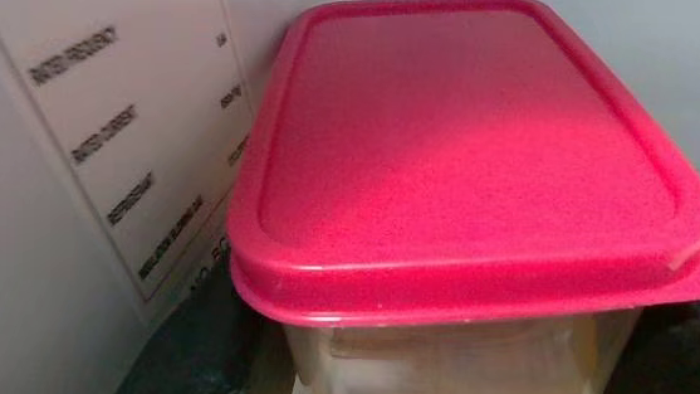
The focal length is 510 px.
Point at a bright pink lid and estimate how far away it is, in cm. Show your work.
Position in the image: (451, 165)
Endpoints: (242, 170), (675, 147)
Span in the image = √((675 - 242)² + (170 - 147)²) = 434 px
Actual span ≈ 5.9 cm
Depth = focal length × actual span / span in the image = 510 × 5.9 / 434 = 6.9 cm
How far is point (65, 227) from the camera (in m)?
0.060
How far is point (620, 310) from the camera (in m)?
0.064
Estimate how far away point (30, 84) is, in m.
0.055
